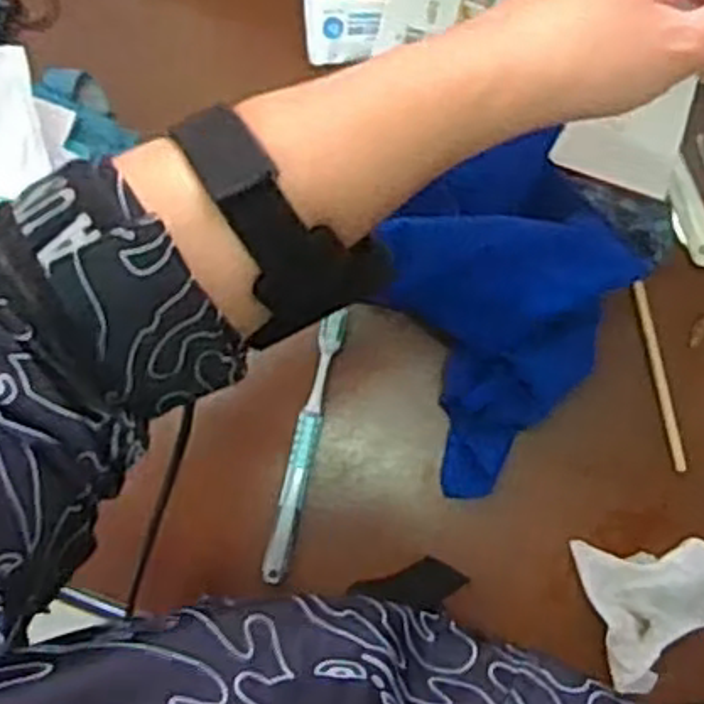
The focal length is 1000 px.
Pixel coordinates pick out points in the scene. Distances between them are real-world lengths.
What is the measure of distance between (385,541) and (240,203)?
0.369m

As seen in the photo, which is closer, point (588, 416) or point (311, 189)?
point (311, 189)

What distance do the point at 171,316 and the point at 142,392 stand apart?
0.032m

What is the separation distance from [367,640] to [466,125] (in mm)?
176

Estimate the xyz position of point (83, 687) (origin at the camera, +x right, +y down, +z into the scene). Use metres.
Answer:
(-0.064, 0.081, 0.242)

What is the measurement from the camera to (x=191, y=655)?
0.264 metres

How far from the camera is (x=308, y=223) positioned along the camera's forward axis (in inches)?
13.81

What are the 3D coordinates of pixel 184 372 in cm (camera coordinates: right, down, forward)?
(-5.7, 0.8, 35.5)

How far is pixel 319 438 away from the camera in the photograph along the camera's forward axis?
664 millimetres

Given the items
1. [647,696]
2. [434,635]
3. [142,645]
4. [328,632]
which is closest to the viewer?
[142,645]

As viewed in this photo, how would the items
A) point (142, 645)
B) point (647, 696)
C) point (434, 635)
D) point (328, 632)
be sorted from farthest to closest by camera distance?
point (647, 696)
point (434, 635)
point (328, 632)
point (142, 645)

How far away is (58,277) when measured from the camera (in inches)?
12.71

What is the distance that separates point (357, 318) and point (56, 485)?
1.180 feet

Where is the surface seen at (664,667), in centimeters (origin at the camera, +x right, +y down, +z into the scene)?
(21.0, 21.3, 63.6)

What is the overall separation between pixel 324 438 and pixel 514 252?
18.1 centimetres

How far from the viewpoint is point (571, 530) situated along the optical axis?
66.2 centimetres

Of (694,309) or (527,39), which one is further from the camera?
(694,309)

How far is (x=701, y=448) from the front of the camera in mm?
659

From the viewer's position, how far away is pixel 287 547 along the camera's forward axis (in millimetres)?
654

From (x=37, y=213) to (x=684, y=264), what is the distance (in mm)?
465

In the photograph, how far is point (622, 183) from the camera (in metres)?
0.655

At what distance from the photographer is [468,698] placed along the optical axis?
0.974ft

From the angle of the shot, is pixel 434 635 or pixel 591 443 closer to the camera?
pixel 434 635
